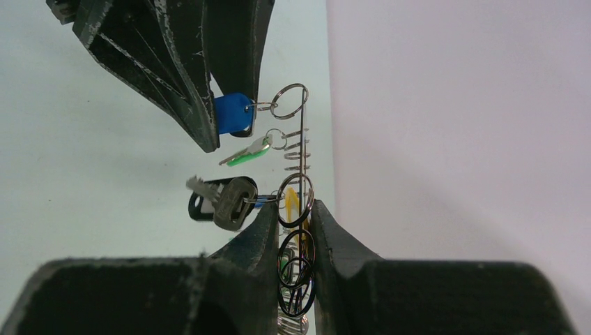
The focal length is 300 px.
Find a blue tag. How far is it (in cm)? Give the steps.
Pixel: (235, 111)
Edge pixels: (232, 94), (237, 131)
Size in the image = sqrt((237 - 232)^2 + (131 - 94)^2) = 37 px
Physical size ≈ 2.1 cm
Distance = focal length * physical size / size in the image = 300 * 2.1 / 37 = 17.0 cm
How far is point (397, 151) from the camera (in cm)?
68.8
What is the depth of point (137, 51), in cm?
14.3
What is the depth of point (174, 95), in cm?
15.8
